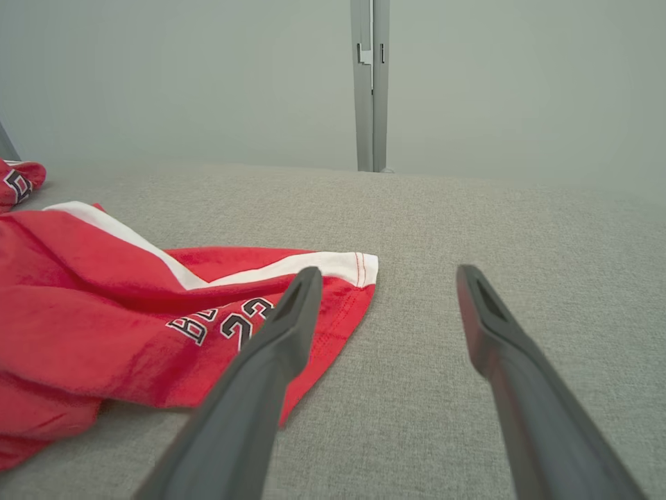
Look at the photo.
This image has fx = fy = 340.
What depth does the camera see the garment at (71, 327) at? (Unit: centimeters) Return JSON. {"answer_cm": 20}
How long would a straight line from the spot at (386, 246) to the spot at (388, 145) be? (Unit: centimeters) Return JSON. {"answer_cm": 52}
Estimate how far from the lens the spot at (127, 405) is. (Unit: centimeters) Return JSON. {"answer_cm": 20}
Which has more distance from the camera: the spot at (628, 385) or the spot at (288, 127)? Return JSON. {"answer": "spot at (288, 127)"}
Is it the case that the spot at (522, 168) is closer to the camera than the spot at (386, 246)? Return JSON. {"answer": false}
